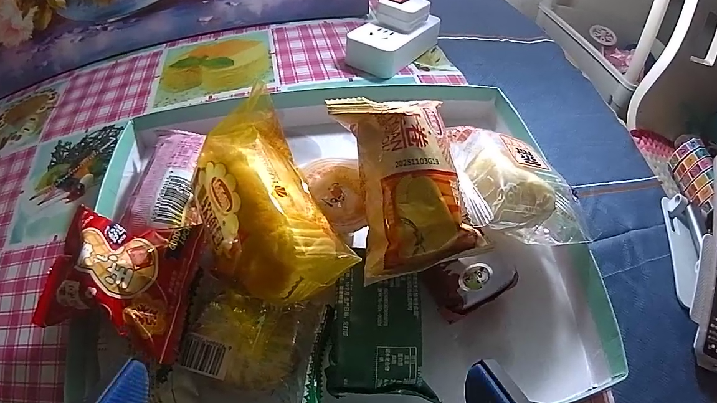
Starting at the middle of the photo, does the path to the shallow tray seen at (554, 335) head towards or away from the right border?
towards
To avoid crossing, the arm entering from the image's right edge should take which object, the yellow bread packet seen at (273, 242) or the red packet seen at (139, 276)?
the yellow bread packet
If the image is turned a quarter turn clockwise, does the red packet seen at (139, 276) end up lower or higher than the dark green packet seen at (374, 354)?
higher
